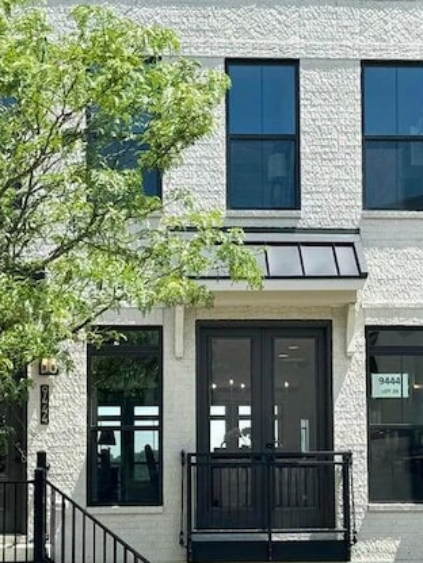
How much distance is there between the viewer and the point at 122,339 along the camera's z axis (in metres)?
16.9

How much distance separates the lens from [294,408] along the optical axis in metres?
18.0

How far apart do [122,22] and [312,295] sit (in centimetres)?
519

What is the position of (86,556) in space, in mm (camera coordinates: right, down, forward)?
(-1354, 2975, 17293)

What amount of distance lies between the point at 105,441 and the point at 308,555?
2550 millimetres

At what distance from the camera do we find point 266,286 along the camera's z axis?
56.1ft

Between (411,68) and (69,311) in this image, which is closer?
(69,311)

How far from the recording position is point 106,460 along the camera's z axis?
17616mm

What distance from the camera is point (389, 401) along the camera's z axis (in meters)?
18.0

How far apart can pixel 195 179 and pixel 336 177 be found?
5.30ft

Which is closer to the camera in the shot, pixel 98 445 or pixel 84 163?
pixel 84 163

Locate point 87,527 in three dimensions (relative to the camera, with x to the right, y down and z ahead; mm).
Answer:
(-1338, 2651, 17260)

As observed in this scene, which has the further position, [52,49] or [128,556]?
[128,556]

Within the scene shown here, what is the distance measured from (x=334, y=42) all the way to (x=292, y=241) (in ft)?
7.90

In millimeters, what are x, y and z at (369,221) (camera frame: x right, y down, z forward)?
(1804, -689, 18069)

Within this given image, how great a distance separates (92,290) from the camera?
15.4m

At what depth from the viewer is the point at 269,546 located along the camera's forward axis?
17161mm

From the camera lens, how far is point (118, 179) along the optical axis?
12918 millimetres

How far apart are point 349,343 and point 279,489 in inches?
70.9

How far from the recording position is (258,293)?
684 inches

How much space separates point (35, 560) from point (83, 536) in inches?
30.4
